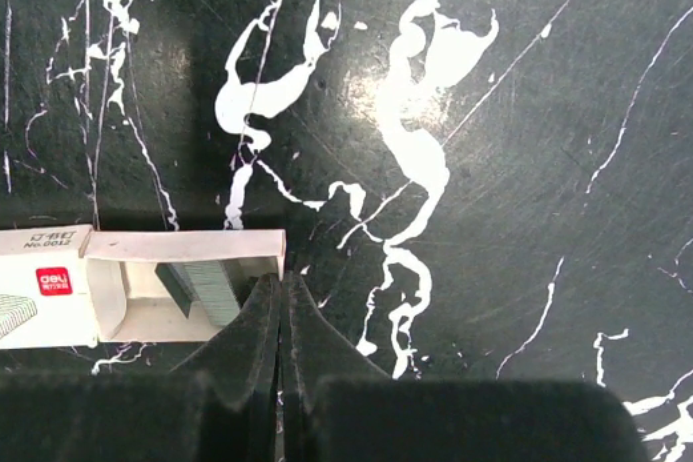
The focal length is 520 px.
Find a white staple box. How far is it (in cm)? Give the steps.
Location: (80, 285)
Edges: (79, 225), (84, 345)
Size in pixels = sqrt((84 - 79)^2 + (345 - 225)^2) = 120 px
Real size: about 3.4 cm
Distance from the camera = focal length * real size / size in pixels = 520 * 3.4 / 120 = 14.7 cm
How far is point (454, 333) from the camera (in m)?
0.173
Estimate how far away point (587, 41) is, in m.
0.124
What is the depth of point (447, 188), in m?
0.144
